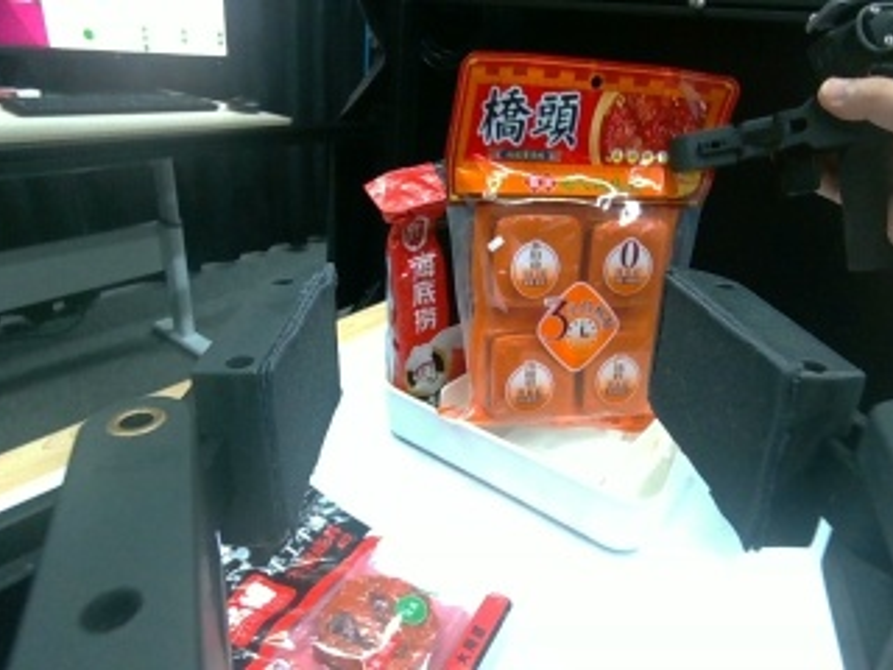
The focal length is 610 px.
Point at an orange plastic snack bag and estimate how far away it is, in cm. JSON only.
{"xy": [570, 199], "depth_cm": 39.3}
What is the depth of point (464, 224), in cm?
39.6
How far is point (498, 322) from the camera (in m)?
0.410
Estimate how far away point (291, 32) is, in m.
2.379
